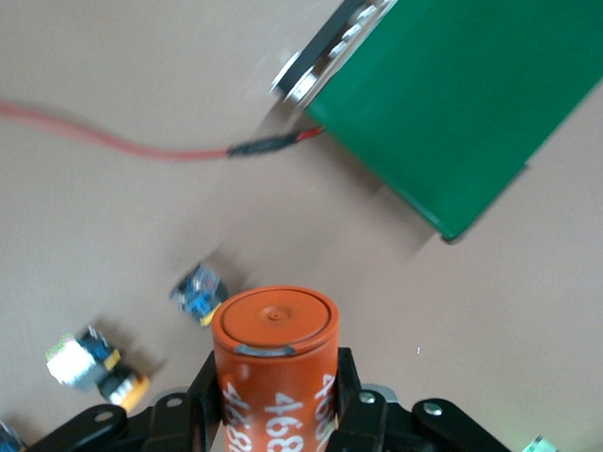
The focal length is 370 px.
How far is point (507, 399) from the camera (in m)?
0.41
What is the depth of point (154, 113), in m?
0.29
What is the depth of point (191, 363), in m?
0.36
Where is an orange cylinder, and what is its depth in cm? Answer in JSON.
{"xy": [275, 333], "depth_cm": 12.0}
